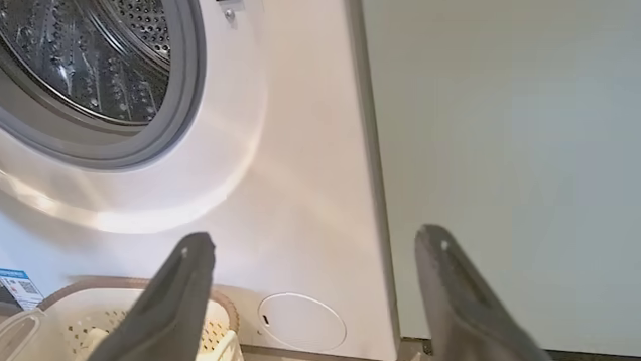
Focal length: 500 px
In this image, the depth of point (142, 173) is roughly 541 millimetres.
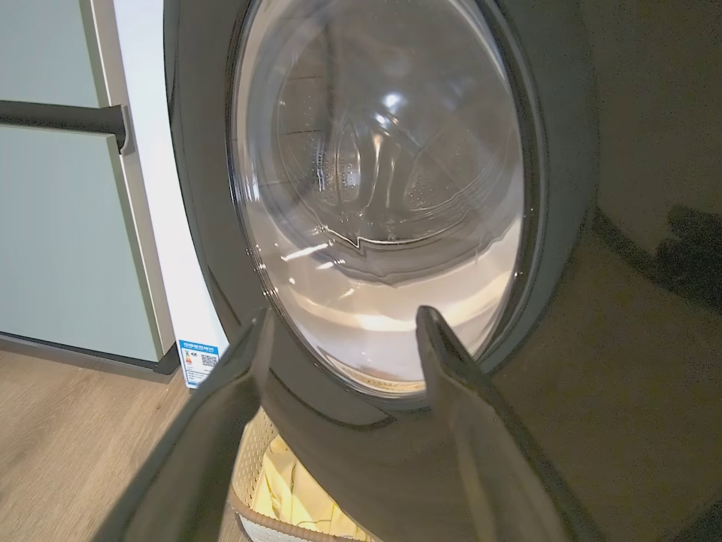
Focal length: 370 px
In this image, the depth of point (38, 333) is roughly 612 millimetres.
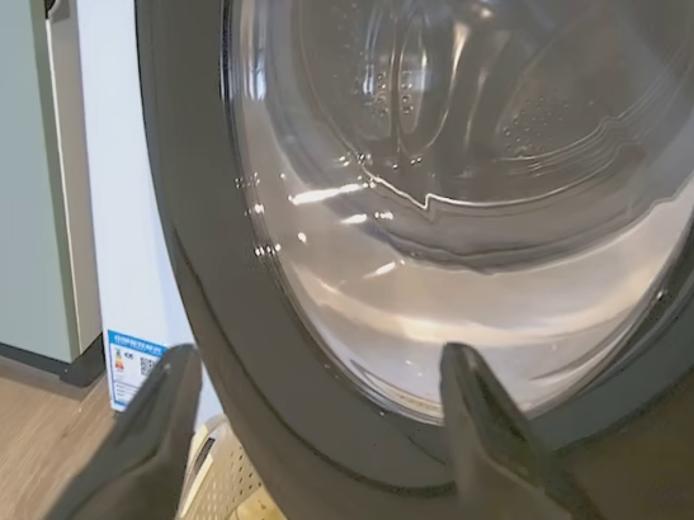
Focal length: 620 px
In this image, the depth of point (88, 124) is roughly 499 millimetres.
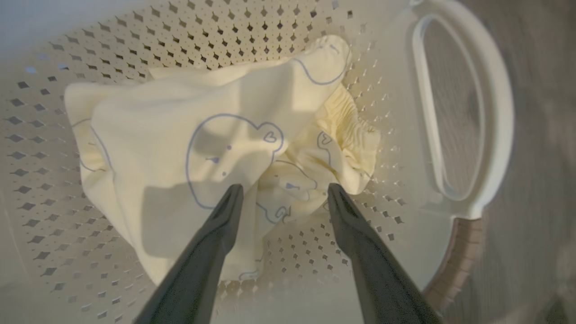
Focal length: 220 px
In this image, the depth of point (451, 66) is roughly 285 millimetres.
